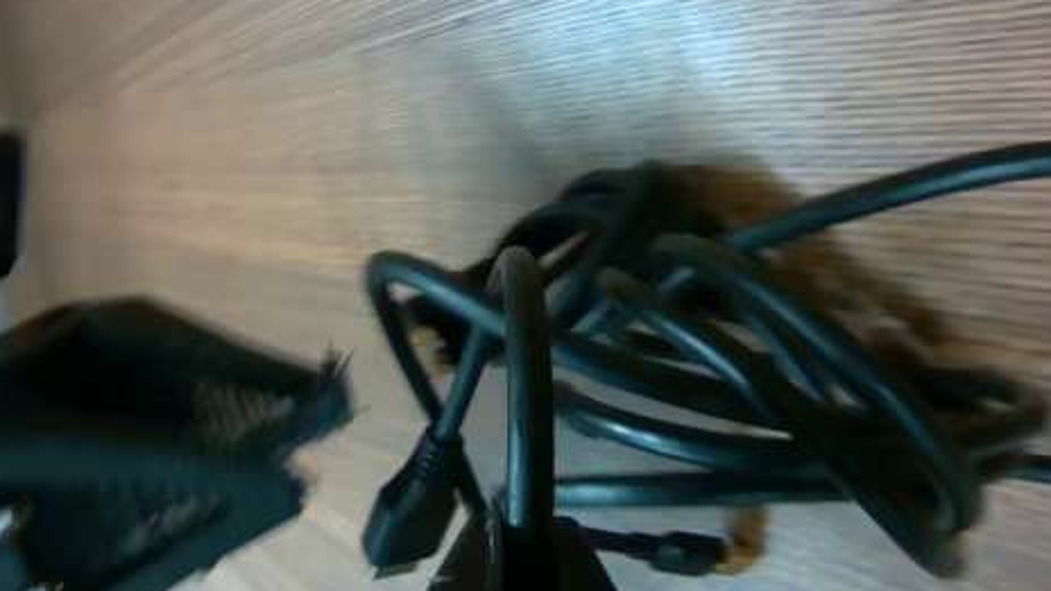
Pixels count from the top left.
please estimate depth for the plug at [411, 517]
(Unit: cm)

18.2

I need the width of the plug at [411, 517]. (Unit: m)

0.019

